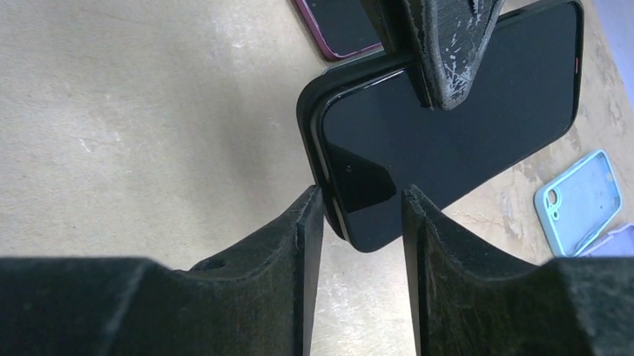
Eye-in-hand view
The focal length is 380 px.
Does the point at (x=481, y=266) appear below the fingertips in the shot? yes
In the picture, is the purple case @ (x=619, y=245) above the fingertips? no
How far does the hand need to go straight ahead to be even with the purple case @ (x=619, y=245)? roughly 10.6 cm
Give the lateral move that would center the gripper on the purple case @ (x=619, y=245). right: 29.5 cm
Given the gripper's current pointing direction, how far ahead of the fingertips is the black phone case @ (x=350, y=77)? roughly 2.1 cm
